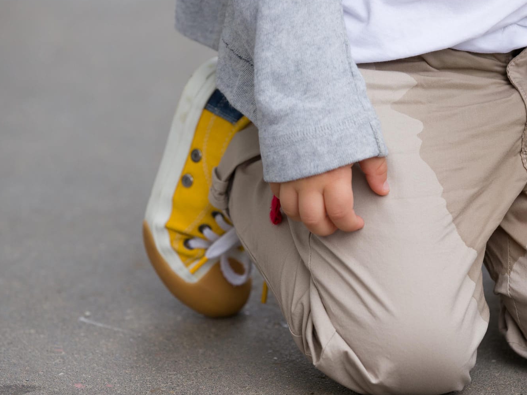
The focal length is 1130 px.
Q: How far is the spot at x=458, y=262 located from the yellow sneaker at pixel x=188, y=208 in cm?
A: 18.8
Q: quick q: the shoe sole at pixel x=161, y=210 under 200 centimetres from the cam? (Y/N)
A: Y
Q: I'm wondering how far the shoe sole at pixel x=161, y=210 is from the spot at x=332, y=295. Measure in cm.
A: 16.0
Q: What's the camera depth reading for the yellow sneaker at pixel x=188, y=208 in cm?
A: 70.0
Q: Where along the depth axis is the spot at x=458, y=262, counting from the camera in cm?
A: 59.5
